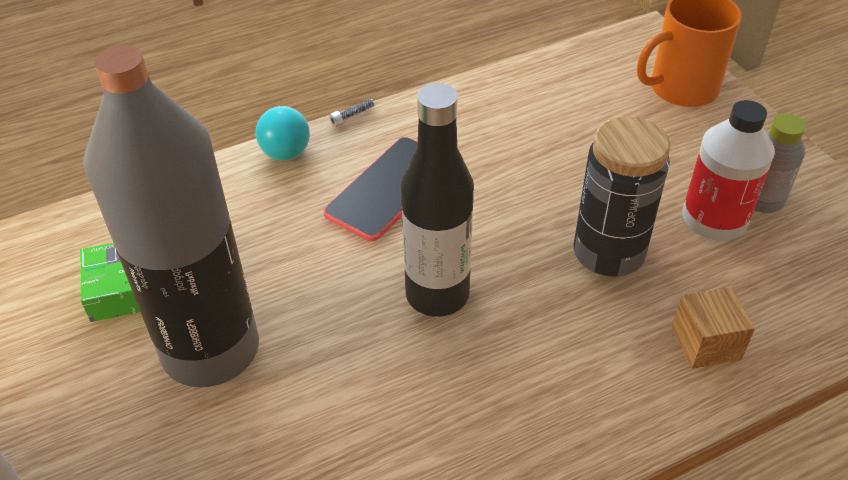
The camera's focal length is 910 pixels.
How distant is the bottle at 169,224 from the jar at 621,195?
(1) 3.6 inches
(2) 14.7 inches
(3) 7.3 inches
2
At what distance from the camera does the ball at 282,133 appear?
(1) 36.6 inches
(2) 20.5 inches
1
Tell me the distance from the viewpoint to the surface at 216,122.
(1) 92.0 inches
(2) 59.3 inches
1
Estimate depth: the jar at 621,195.
(1) 19.5 inches
(2) 30.4 inches
2
distance from camera to the bottle at 169,224?
(1) 17.2 inches
(2) 11.9 inches
(3) 36.0 inches
(4) 24.9 inches
4
